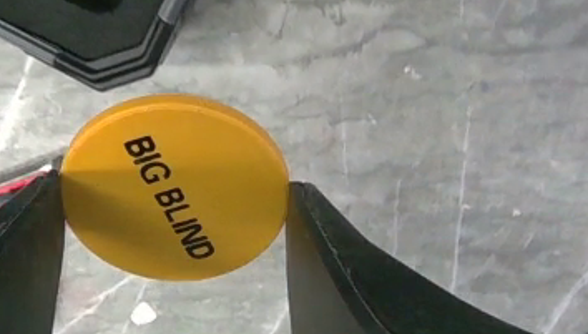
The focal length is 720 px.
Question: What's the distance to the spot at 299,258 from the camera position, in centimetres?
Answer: Approximately 12.0 centimetres.

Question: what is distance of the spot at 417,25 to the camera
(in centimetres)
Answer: Approximately 25.0 centimetres.

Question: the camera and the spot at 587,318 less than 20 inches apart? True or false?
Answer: True.

